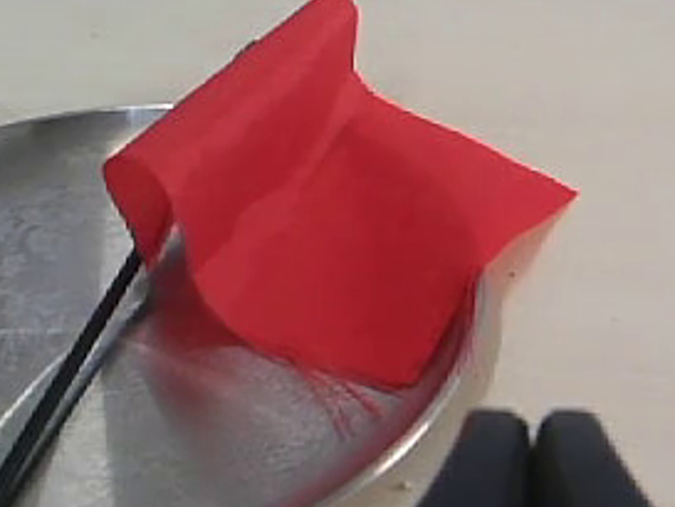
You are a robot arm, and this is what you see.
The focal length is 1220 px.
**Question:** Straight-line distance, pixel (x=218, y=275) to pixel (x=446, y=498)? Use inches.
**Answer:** 13.1in.

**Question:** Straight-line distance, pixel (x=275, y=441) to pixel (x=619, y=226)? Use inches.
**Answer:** 6.5in.

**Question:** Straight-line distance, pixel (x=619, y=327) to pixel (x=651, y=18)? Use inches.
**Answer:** 9.9in.

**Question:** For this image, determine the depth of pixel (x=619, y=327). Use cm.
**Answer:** 41.6cm.

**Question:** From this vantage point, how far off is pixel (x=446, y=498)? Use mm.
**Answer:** 96mm.

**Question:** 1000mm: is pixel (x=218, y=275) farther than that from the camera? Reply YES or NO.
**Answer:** NO.

